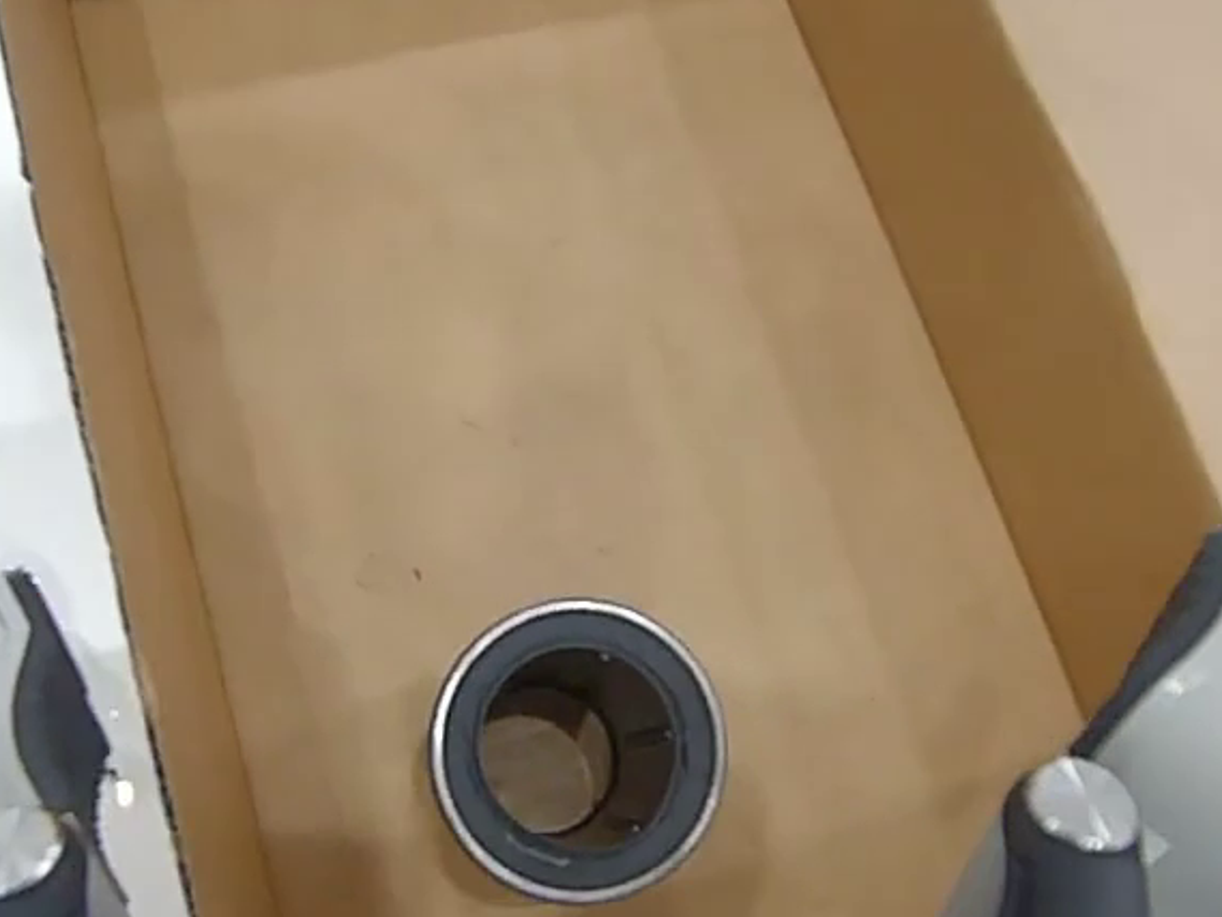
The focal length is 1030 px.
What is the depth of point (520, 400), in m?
0.261
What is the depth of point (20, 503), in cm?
24.5
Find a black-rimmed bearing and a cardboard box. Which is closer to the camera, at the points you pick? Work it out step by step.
Black-rimmed bearing: pixel (583, 750), depth ~ 23.7 cm
Cardboard box: pixel (772, 159), depth ~ 28.8 cm
Compare the depths: 23.7 < 28.8
Closer to the camera: black-rimmed bearing
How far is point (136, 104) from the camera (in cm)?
26.9
